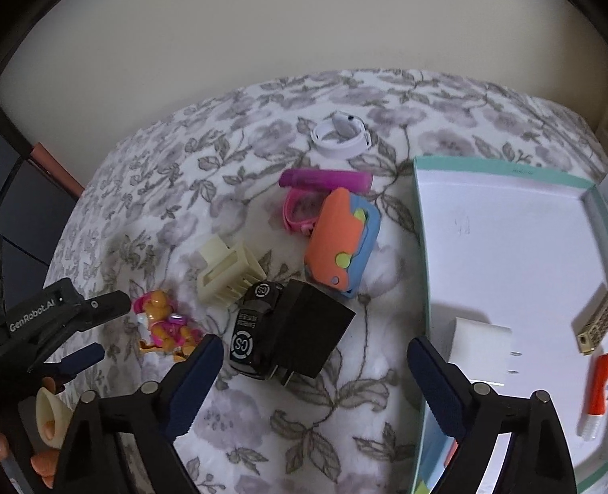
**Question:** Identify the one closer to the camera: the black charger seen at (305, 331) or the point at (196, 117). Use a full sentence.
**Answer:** From the camera's viewpoint, the closer of the black charger seen at (305, 331) and the point at (196, 117) is the black charger seen at (305, 331).

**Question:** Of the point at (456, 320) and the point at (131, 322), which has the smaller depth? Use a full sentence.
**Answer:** Out of the point at (456, 320) and the point at (131, 322), closest to the camera is the point at (456, 320).

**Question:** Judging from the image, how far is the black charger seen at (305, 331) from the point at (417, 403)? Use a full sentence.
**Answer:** Measured point to point, the black charger seen at (305, 331) and the point at (417, 403) are 9.0 cm apart.

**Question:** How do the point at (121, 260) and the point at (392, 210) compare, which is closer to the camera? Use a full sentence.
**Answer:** Of the point at (121, 260) and the point at (392, 210), the lower depth value goes to the point at (392, 210).

